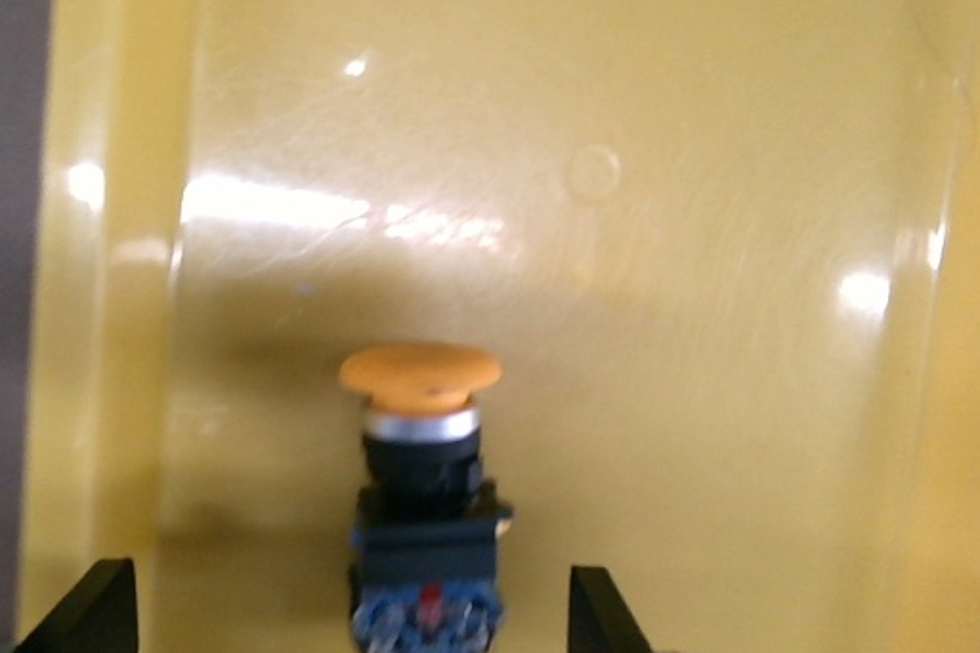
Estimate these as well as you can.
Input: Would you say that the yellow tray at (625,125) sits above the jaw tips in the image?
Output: Yes.
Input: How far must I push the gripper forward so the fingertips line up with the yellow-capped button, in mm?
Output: 20 mm.
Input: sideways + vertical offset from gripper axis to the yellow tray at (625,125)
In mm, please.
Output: Right by 72 mm / up by 107 mm.
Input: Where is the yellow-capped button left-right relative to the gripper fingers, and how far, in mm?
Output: Right by 11 mm.
